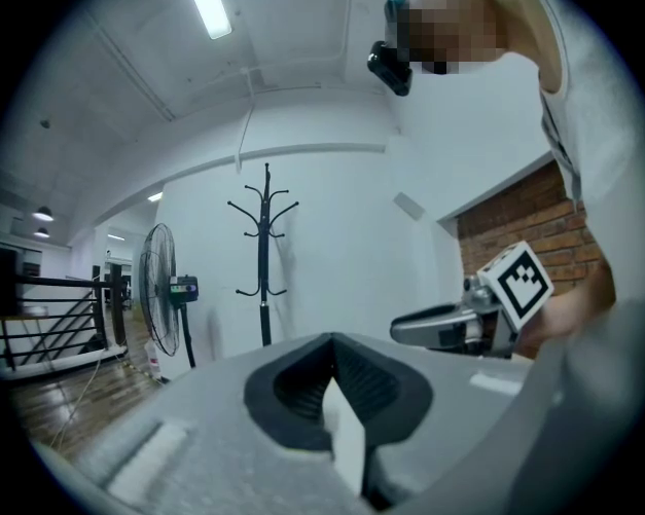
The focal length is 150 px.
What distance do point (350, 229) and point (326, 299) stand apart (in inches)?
18.98

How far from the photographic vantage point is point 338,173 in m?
1.083

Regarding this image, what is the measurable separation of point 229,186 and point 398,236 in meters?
1.350

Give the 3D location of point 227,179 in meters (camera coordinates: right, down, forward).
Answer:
(-0.792, -0.653, 1.110)

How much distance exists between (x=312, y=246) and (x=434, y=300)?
0.852 m

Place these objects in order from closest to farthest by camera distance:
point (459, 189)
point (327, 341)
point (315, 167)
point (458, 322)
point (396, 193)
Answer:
1. point (327, 341)
2. point (458, 322)
3. point (459, 189)
4. point (396, 193)
5. point (315, 167)

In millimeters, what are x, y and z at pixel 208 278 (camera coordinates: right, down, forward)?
(-836, 150, 993)

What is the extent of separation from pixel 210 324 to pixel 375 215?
56.00 inches

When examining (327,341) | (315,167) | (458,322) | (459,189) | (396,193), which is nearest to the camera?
(327,341)

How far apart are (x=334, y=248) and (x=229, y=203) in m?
0.668

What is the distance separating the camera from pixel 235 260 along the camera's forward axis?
100.5cm

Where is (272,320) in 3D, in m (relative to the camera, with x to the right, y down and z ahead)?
(-0.328, 0.408, 0.947)

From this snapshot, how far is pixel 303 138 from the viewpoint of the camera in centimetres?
108.2

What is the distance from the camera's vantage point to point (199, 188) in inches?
43.82

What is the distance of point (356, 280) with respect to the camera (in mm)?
966

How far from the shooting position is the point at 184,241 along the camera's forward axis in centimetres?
104.2

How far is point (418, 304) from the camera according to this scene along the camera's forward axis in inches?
36.32

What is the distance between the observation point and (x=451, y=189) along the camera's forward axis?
678mm

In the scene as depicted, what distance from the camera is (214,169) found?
113.9 centimetres

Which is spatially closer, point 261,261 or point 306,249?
point 261,261

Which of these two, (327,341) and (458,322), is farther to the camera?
(458,322)

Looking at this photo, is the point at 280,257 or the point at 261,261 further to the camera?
the point at 280,257

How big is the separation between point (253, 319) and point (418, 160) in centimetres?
161.1
